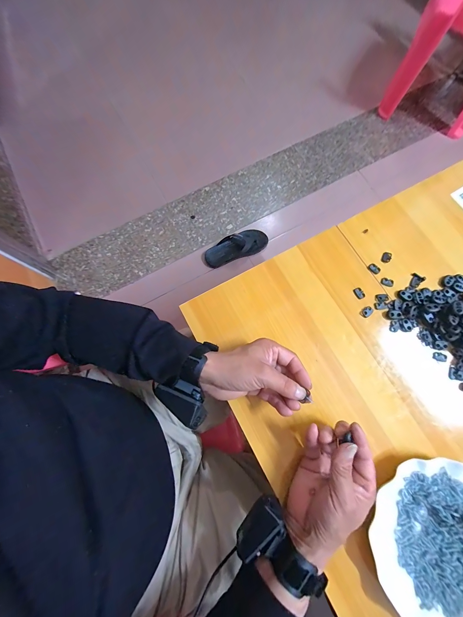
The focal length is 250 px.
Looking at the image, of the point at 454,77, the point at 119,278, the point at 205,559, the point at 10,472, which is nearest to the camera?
the point at 10,472

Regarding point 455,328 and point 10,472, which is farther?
point 455,328

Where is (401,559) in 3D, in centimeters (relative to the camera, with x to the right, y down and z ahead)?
(20.7, 30.5, 30.2)

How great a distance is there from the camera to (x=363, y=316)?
0.386m

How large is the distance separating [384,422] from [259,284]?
0.870ft

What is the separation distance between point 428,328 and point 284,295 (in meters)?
0.217

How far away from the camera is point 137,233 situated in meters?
0.974

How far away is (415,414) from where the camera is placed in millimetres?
349

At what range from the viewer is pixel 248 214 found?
1.002 meters

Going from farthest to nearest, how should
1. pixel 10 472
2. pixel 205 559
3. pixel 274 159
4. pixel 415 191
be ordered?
pixel 274 159
pixel 415 191
pixel 205 559
pixel 10 472

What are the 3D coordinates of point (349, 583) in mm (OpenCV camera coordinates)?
(146, 338, 306)

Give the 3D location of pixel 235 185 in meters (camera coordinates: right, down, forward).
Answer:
(0.016, -0.514, 1.034)

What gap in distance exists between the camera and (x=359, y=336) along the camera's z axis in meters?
0.380

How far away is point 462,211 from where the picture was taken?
43.3cm

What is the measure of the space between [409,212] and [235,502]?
0.567m

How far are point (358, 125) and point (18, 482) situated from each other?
1578 millimetres

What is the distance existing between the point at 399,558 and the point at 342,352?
0.824ft

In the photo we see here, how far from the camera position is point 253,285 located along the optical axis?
0.393 meters

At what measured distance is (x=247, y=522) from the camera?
298 mm

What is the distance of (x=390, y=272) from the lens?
40.1 cm

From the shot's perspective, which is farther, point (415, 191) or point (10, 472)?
point (415, 191)

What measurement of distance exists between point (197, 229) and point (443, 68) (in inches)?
54.68

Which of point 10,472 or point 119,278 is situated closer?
point 10,472
